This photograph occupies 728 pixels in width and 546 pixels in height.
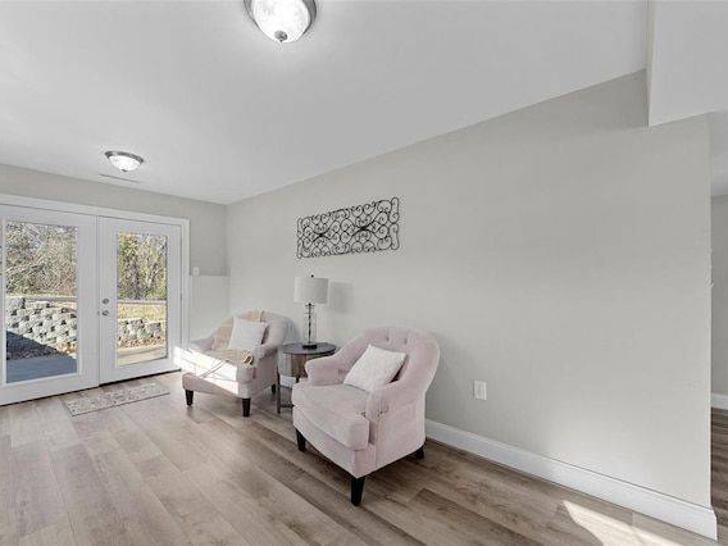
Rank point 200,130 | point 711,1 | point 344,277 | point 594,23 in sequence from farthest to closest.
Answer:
point 344,277 → point 200,130 → point 594,23 → point 711,1

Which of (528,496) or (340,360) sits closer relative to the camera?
(528,496)

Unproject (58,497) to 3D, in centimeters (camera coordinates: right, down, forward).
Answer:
(-176, 129, 184)

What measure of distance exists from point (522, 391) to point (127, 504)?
245cm

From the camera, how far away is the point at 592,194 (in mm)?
1984

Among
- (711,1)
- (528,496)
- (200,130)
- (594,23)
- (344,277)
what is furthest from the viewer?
(344,277)

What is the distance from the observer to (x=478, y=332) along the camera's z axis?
2.40m

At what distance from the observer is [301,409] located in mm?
2266

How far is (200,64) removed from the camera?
1.76 metres

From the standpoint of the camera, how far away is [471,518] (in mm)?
1745

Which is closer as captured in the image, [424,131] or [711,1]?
[711,1]

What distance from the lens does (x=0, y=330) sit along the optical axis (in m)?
3.14

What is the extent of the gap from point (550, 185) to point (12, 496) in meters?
3.72

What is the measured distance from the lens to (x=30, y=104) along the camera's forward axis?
6.95ft

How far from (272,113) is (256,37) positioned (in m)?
0.73

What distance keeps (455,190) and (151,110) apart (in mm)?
2227

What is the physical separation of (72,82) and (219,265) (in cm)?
323

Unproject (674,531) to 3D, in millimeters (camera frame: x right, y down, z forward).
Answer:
(1534, 1278, 1678)

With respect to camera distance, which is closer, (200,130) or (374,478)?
(374,478)

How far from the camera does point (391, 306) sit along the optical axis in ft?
9.52

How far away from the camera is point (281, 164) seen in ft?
10.8

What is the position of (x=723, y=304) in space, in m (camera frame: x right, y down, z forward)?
(3.62, 0.32, 3.44)

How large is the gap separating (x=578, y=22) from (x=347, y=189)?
2.12 meters
